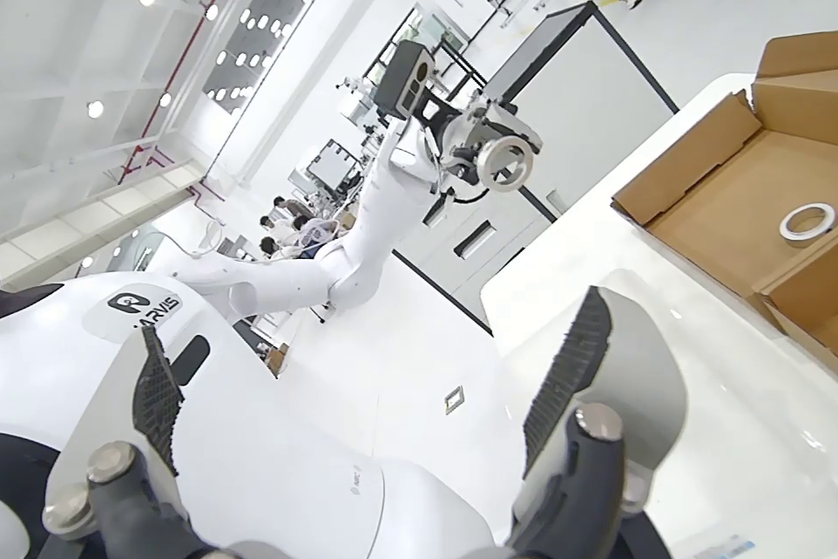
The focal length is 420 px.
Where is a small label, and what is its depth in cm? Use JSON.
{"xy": [141, 303], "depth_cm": 39.8}
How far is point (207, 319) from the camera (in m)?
0.454
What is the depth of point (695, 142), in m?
0.559
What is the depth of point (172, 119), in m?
5.723
